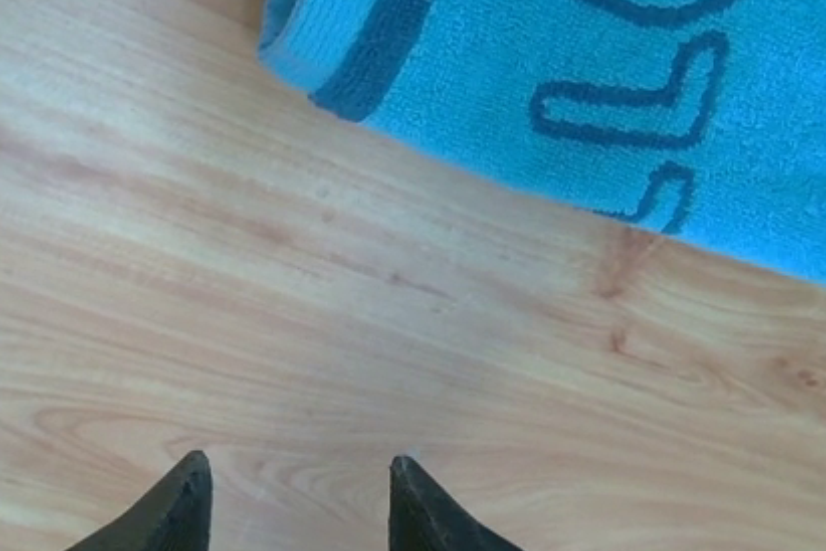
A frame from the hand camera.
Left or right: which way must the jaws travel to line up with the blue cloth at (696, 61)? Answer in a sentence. To line up with the blue cloth at (696, 61), the gripper must shift right.
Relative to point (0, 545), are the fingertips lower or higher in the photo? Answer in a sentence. In the photo, the fingertips appear higher than point (0, 545).
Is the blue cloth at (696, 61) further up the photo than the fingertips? Yes.
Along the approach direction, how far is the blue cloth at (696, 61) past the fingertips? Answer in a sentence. Depth-wise, along the approach, the blue cloth at (696, 61) lies in front of the fingers by 9.6 centimeters.
